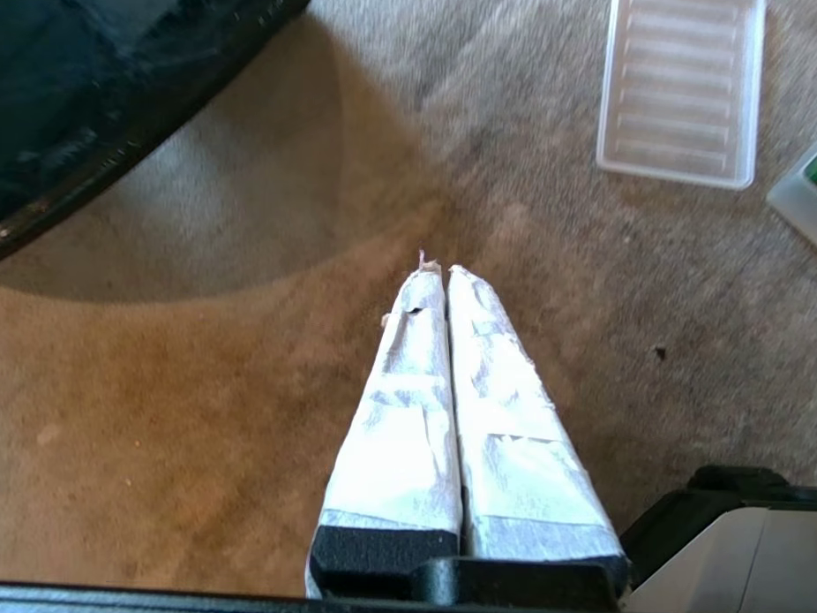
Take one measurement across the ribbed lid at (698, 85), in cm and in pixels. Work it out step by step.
Real size: about 19.1 cm
Endpoints: (603, 78), (760, 90)
Size in the image = sqrt((760 - 603)^2 + (90 - 78)^2) = 157 px
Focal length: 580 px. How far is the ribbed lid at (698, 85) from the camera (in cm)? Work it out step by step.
Distance from the camera = focal length * real size / size in the image = 580 * 19.1 / 157 = 70.6 cm
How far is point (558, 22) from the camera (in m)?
0.716
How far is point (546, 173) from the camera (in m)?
0.692
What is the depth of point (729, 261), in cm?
67.3
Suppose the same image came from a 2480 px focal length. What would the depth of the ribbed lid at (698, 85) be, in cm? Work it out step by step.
Distance from the camera = focal length * real size / size in the image = 2480 * 19.1 / 157 = 301.7 cm
